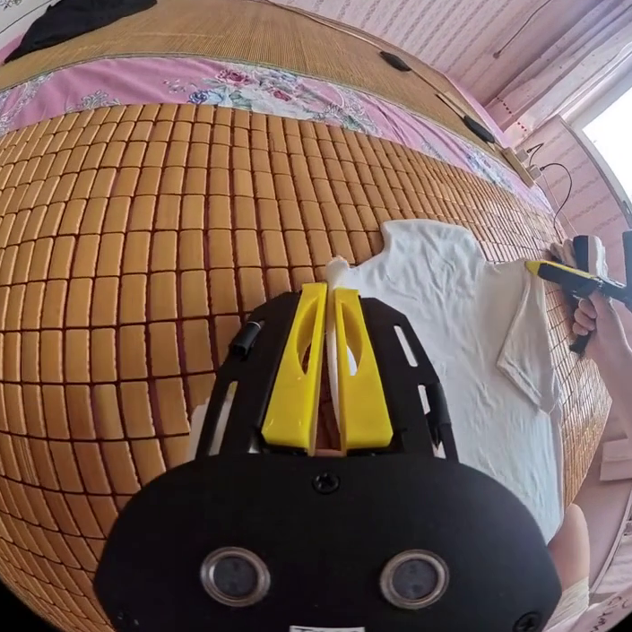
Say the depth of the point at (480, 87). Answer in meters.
0.944 meters.
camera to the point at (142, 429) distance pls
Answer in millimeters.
143 millimeters.
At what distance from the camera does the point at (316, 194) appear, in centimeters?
26.4 centimeters.
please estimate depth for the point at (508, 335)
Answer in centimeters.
29.9 centimeters.
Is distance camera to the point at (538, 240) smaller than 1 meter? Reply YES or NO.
YES.
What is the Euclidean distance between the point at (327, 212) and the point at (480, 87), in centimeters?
180.7 centimeters.
